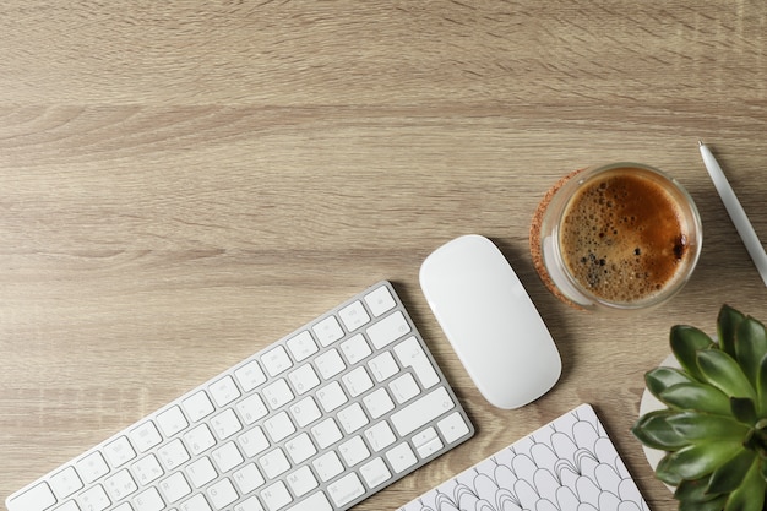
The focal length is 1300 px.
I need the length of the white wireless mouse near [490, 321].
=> about 11.2 cm
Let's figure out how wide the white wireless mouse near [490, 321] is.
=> about 5.7 cm
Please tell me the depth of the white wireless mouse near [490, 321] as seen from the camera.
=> about 81.4 cm
